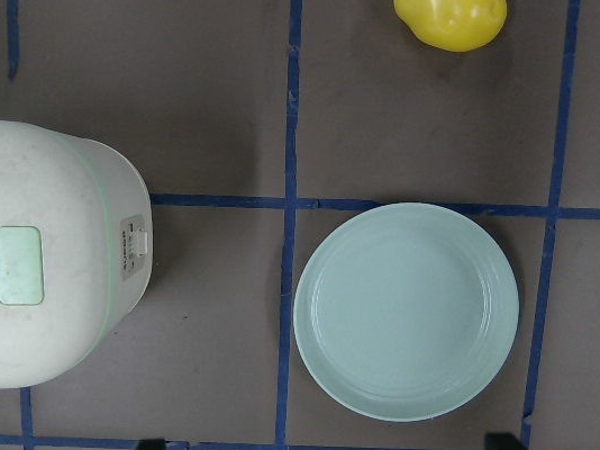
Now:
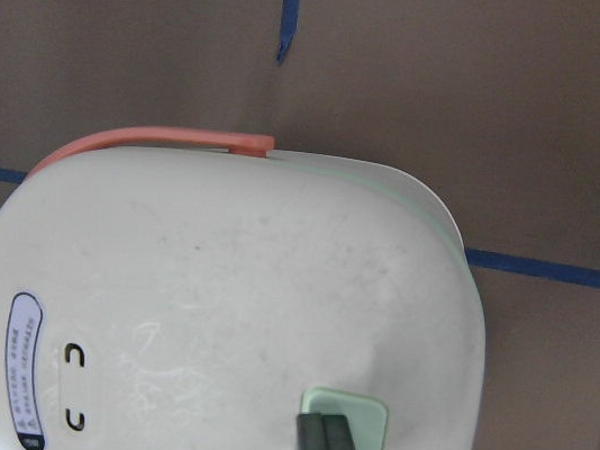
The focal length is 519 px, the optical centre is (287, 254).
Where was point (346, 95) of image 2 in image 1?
[62, 99]
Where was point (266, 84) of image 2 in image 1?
[4, 97]
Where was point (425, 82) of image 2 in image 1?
[112, 87]
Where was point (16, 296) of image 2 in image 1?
out of view
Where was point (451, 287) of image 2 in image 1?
[65, 165]
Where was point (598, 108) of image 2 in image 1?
[217, 96]
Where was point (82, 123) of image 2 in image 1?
out of view
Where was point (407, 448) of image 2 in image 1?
[55, 251]
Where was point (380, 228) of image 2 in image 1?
[21, 138]
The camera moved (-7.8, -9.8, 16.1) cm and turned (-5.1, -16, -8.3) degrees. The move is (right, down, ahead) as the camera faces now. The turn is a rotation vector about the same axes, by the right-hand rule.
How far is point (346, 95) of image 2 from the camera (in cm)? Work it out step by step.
Same point in image 1: (62, 99)
Lens distortion: small
Corrected for the turn = (62, 99) rotated by (5.1, 16, 8.3) degrees = (241, 40)
Shift in x = 241 - 346 = -105 px
Pixels from centre = 241 - 287 = -46 px
Depth = (focal length · move right - pixels from centre · move ahead) / shift = (519 · (-7.8) - (-46) · 16.1) / (-105) = (-4048.2 - (-740.6)) / (-105) = -3307.6 / (-105) = 31.5 cm
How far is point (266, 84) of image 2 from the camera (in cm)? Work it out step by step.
Same point in image 1: (4, 97)
Lens distortion: small
Corrected for the turn = (4, 97) rotated by (5.1, 16, 8.3) degrees = (191, 36)
Shift in x = 191 - 266 = -75 px
Pixels from centre = 191 - 287 = -96 px
Depth = (focal length · move right - pixels from centre · move ahead) / shift = (519 · (-7.8) - (-96) · 16.1) / (-75) = (-4048.2 - (-1545.6)) / (-75) = -2502.6 / (-75) = 33.4 cm
